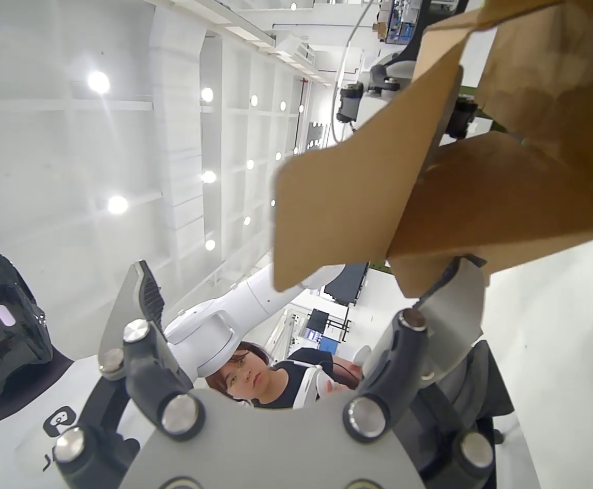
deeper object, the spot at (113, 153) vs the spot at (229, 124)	spot at (229, 124)
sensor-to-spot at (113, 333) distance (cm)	8
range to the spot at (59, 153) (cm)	266
